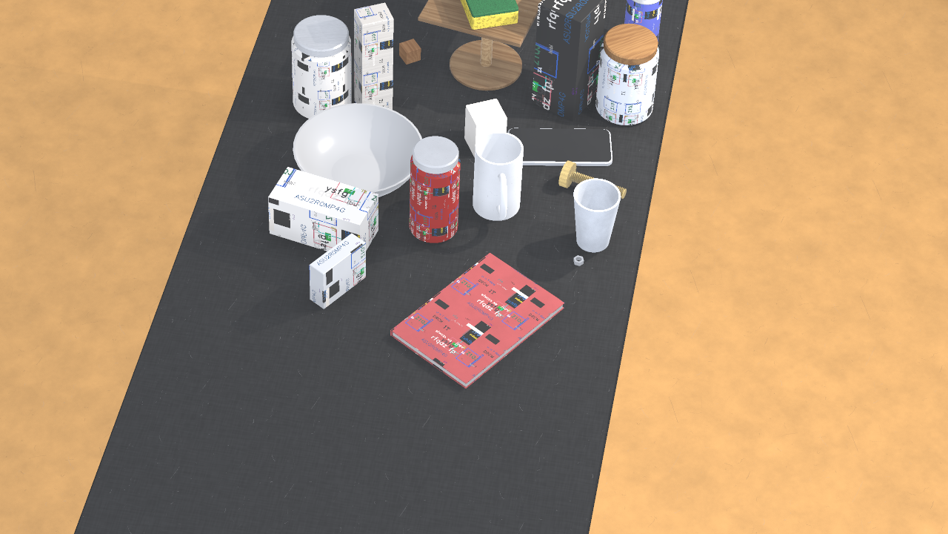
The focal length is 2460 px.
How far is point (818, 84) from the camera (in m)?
4.850
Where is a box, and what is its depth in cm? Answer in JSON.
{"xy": [321, 211], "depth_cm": 338.9}
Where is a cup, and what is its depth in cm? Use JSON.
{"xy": [595, 213], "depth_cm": 338.4}
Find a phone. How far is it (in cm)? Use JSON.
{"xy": [565, 146], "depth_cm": 358.9}
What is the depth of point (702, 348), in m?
4.358
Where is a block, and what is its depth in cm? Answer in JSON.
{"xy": [483, 121], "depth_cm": 353.7}
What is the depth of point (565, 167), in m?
3.518
